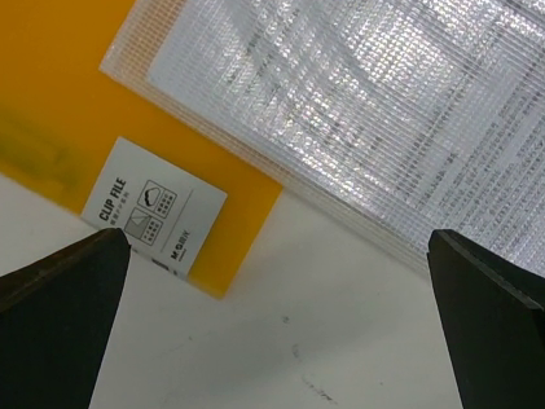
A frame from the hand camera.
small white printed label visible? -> Yes
